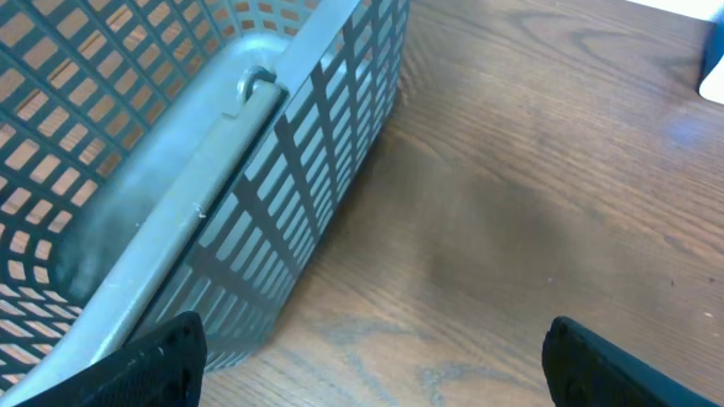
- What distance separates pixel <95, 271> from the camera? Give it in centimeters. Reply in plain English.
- Pixel <95, 271> is at a depth of 40.0 centimeters.
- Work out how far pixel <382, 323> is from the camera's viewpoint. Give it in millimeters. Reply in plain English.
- Seen from the camera, pixel <382, 323> lies at a depth of 379 millimeters.
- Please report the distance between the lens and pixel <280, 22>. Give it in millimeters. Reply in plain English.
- The distance from the camera to pixel <280, 22> is 482 millimeters.
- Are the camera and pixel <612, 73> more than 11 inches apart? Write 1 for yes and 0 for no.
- 1
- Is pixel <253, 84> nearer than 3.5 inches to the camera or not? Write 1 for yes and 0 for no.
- 0
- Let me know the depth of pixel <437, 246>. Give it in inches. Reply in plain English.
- Relative to the camera, pixel <437, 246> sits at a depth of 16.0 inches.
